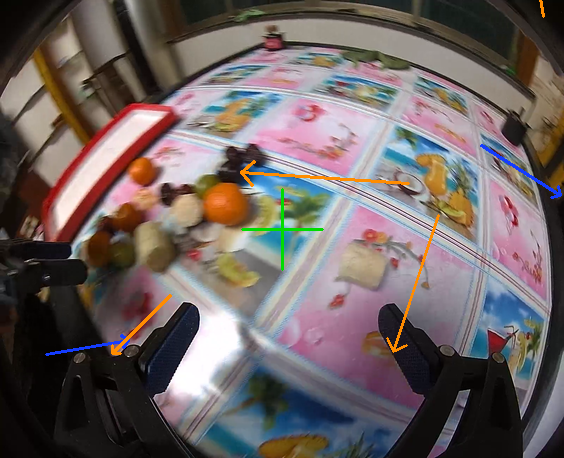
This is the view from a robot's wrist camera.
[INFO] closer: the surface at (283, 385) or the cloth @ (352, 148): The surface at (283, 385)
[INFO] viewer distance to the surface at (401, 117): 24 cm
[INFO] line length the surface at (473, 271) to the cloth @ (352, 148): 17 cm
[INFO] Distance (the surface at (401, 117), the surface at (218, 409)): 38 cm
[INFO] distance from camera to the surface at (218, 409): 11 cm
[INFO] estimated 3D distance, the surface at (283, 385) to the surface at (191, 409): 8 cm
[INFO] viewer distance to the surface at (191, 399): 12 cm
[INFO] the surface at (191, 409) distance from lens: 11 cm
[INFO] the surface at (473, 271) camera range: 14 cm
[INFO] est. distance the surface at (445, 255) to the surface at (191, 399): 23 cm
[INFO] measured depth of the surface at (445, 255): 15 cm
